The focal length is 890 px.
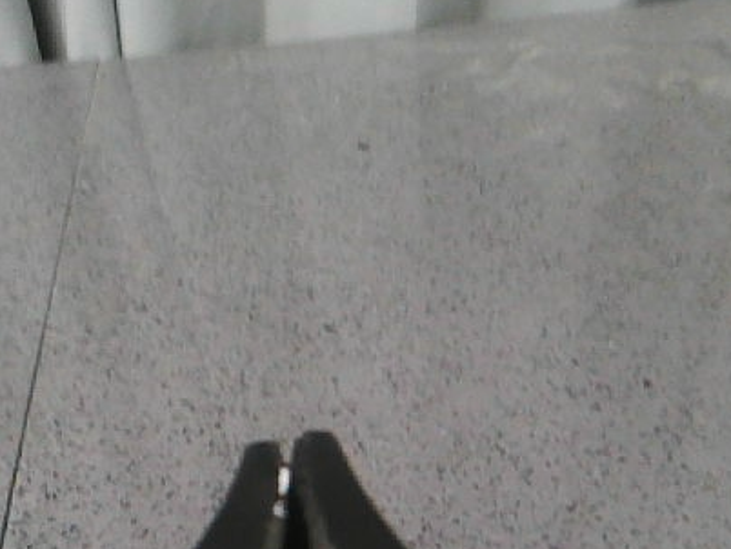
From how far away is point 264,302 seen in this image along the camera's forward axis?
401 millimetres

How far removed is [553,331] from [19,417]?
21.9 centimetres

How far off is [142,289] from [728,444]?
0.818 feet

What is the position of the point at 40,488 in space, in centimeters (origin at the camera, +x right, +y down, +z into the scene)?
(-11.5, 7.6, 31.2)

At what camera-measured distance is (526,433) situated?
13.16 inches

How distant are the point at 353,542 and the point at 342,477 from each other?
1.4 cm

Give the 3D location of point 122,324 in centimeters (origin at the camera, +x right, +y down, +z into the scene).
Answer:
(-10.7, 2.2, 38.9)

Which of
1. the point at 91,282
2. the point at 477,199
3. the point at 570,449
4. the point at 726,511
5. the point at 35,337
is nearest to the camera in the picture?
the point at 726,511

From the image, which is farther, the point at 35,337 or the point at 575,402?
the point at 35,337

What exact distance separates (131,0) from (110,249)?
0.277 m

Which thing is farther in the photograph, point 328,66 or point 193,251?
point 328,66

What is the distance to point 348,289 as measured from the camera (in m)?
0.408

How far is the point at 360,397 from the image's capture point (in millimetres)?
350

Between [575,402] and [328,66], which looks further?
[328,66]

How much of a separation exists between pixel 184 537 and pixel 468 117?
345 millimetres

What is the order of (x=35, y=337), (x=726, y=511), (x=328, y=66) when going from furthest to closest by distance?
(x=328, y=66) → (x=35, y=337) → (x=726, y=511)

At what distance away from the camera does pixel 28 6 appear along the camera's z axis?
0.638 m

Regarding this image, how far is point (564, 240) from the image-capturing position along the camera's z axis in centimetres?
44.0

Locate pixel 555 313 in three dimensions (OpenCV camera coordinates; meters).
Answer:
(0.081, 0.017, 0.393)

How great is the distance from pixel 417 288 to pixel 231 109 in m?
0.230

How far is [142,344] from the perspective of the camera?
0.377 meters

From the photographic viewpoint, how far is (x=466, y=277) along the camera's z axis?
416 mm

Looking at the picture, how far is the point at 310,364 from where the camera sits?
1.202ft
